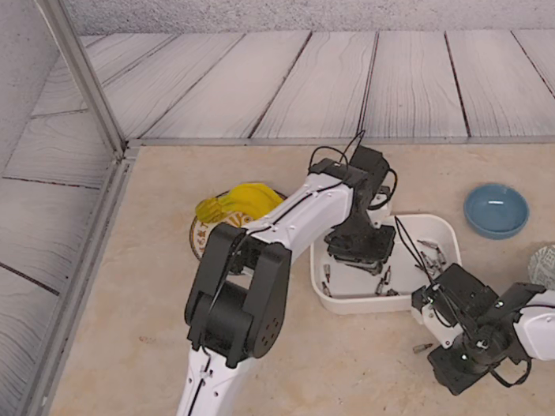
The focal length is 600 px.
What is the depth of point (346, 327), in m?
0.963
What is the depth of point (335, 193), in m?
0.757
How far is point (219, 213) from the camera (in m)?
1.088
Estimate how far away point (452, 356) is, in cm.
80.6
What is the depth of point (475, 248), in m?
1.056
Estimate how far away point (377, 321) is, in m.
0.973
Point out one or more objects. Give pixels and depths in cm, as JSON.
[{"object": "blue bowl", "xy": [498, 212], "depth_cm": 109.2}]
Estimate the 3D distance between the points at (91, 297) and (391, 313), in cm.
51.2
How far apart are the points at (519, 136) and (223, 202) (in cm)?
63.1
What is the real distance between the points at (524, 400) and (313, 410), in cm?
31.3
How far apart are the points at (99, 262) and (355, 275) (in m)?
0.459
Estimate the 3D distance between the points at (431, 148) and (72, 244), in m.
0.716
